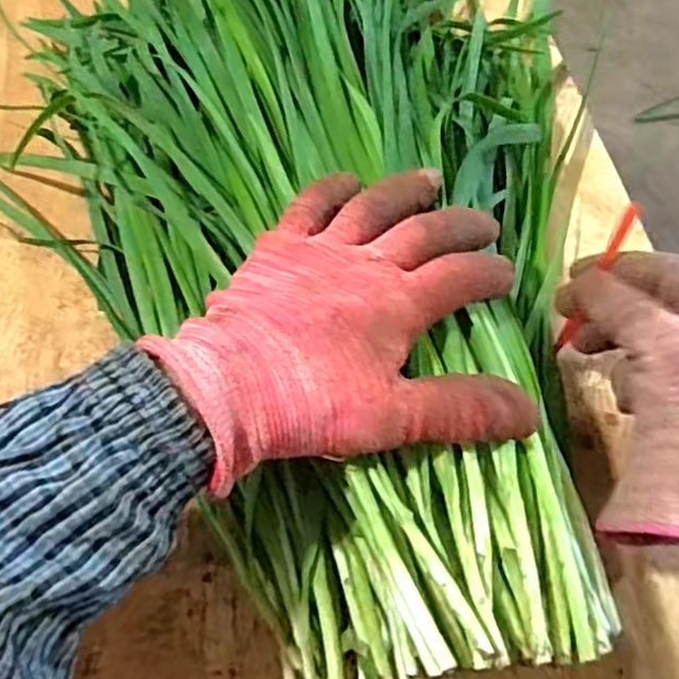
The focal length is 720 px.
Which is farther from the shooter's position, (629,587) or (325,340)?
(629,587)

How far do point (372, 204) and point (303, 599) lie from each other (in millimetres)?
163

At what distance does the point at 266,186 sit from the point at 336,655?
200 millimetres

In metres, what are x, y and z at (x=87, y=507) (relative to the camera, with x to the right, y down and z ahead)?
(-0.078, 0.050, 0.227)

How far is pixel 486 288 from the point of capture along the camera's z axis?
0.30 m

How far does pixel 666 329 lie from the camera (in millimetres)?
297

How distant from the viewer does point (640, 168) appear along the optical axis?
3.351ft

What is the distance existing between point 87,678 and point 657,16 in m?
1.25

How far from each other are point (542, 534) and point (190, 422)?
133mm

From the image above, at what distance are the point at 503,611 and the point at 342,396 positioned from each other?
91 millimetres

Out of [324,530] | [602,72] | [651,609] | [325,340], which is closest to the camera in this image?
[325,340]

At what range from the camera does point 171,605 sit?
339 millimetres

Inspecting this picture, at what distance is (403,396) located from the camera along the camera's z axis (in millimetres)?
260

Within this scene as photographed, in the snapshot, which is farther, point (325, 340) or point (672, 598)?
point (672, 598)

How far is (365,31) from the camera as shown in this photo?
1.242 ft

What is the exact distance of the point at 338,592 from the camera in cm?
30.2

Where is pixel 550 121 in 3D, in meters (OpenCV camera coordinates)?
(0.132, -0.139, 0.443)

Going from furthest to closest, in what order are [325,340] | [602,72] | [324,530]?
[602,72] > [324,530] > [325,340]

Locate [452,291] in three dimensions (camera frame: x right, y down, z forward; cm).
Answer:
(4.4, -2.2, 28.9)

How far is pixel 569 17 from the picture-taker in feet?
3.61

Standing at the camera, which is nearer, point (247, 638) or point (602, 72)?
point (247, 638)

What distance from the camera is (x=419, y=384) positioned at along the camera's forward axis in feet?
0.87
